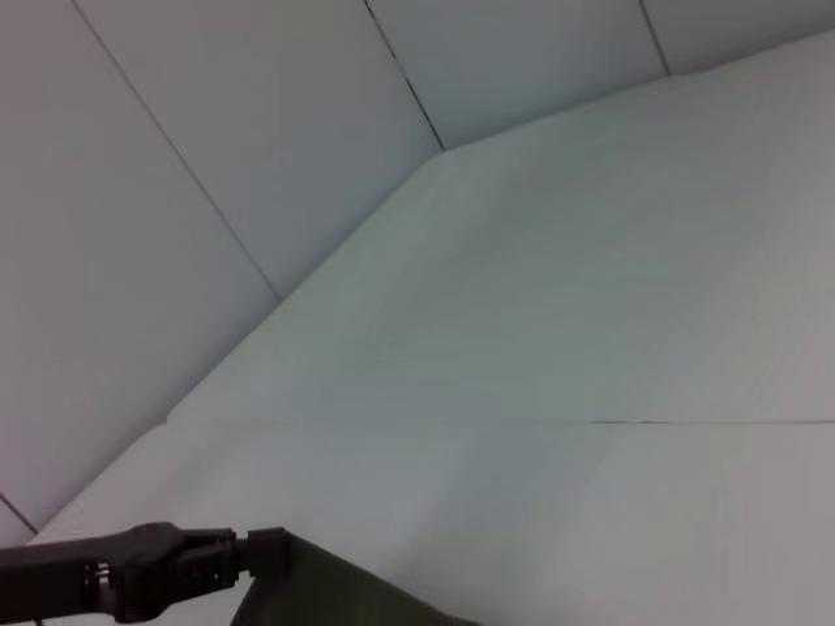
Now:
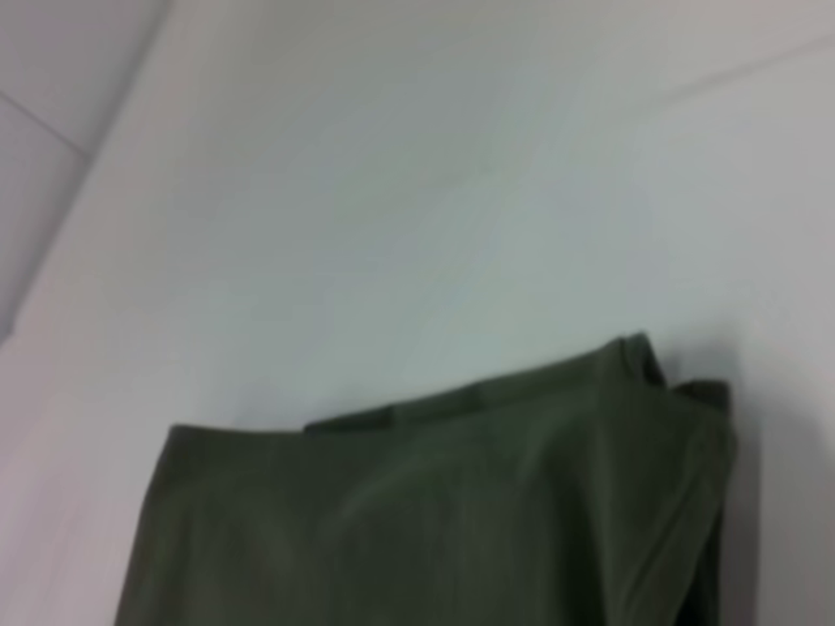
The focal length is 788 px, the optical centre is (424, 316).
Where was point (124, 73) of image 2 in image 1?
[331, 234]
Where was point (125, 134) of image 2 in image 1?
[317, 284]
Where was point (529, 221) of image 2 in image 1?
[681, 484]
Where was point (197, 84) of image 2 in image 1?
[394, 262]
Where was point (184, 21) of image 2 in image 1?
[395, 206]
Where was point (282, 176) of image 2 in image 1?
[452, 366]
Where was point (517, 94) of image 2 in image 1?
[691, 367]
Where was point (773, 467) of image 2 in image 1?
out of view
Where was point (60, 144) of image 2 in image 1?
[261, 276]
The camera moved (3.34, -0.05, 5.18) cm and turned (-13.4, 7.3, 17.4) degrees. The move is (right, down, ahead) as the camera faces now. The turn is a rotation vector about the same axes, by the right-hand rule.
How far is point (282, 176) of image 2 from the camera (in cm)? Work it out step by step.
Same point in image 1: (452, 366)
Lens distortion: small
Without the rotation = (452, 366) rotated by (13.4, -7.3, -17.4) degrees = (338, 187)
Shift in x = 338 − 282 = 56 px
Pixels from centre = 338 − 424 = -86 px
Depth = (focal length × move right − pixels from centre × move ahead) ÷ shift = (788 × 3.34 − (-86) × 5.18) ÷ 56 = (2631.92 − (-445.48)) ÷ 56 = 3077.4 ÷ 56 = 55.0 cm
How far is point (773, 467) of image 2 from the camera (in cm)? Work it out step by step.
Same point in image 1: out of view, so can't triangulate
Depth by eye ≈ 23.2 cm
